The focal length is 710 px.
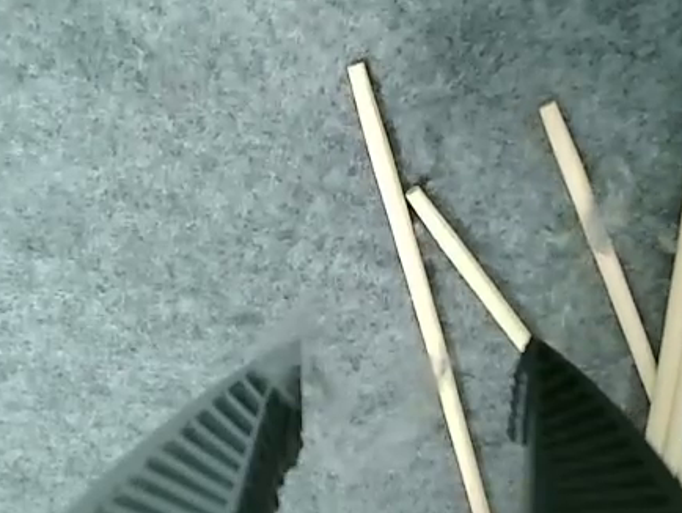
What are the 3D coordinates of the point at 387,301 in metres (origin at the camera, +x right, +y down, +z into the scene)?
(0.013, 0.013, 0.204)

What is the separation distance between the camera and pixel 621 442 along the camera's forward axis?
0.087m

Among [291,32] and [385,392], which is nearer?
[291,32]

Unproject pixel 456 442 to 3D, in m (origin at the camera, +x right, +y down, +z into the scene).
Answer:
(0.036, 0.058, 0.220)

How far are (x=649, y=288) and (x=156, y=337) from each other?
14.3 cm

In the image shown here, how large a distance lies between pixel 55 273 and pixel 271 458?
121 mm

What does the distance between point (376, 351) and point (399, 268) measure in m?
0.028

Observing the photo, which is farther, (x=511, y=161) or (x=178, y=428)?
(x=511, y=161)

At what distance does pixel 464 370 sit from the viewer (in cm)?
21.4

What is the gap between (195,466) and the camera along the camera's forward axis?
9.8 cm

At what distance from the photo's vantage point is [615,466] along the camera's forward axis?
0.082 metres

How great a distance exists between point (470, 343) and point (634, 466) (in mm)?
128

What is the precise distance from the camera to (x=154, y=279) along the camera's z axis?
201 millimetres

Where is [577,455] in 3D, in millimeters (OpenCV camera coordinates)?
(28, 24, 84)

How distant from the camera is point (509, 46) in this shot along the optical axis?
17.4cm

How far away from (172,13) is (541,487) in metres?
0.140

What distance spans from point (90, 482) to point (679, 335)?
0.186 metres

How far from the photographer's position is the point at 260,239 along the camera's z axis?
19.6 centimetres

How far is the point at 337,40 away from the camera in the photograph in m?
0.173

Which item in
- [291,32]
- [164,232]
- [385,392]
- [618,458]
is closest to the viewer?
[618,458]

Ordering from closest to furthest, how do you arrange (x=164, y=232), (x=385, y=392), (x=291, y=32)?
(x=291, y=32), (x=164, y=232), (x=385, y=392)

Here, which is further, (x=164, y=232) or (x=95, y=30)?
(x=164, y=232)

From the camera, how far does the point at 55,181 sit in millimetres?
189
